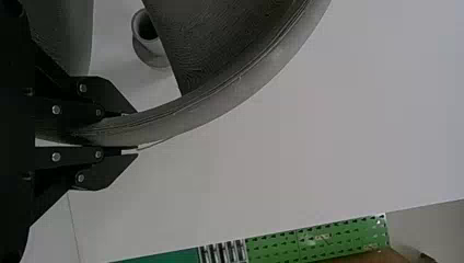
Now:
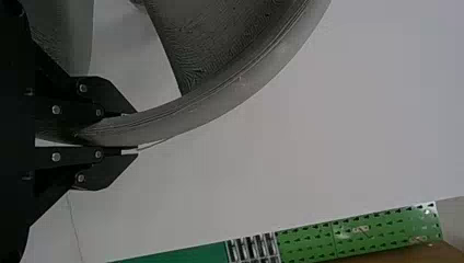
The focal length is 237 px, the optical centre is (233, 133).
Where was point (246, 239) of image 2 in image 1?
[218, 245]
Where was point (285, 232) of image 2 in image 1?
[254, 239]
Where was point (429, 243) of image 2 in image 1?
[378, 250]
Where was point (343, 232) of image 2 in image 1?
[306, 240]
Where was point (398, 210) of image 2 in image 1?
[355, 221]
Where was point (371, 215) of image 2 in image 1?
[331, 224]
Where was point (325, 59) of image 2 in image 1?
[287, 108]
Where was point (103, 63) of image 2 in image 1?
hidden
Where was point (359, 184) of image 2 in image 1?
[308, 203]
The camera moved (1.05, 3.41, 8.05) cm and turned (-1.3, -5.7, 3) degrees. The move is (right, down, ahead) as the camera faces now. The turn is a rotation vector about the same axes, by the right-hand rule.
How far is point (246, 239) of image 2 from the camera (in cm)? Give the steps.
In image 1: (218, 245)
Lens distortion: small
Without the rotation = (218, 245) rotated by (1.3, 5.7, -3) degrees = (247, 238)
Disparity in x = 247 − 246 = 1 px, too small to triangulate
Depth ≈ 101.6 cm
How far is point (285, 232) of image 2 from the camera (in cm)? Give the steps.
In image 1: (254, 239)
Lens distortion: small
Without the rotation = (254, 239) rotated by (1.3, 5.7, -3) degrees = (283, 232)
Disparity in x = 283 − 285 = -2 px, too small to triangulate
Depth ≈ 116.3 cm
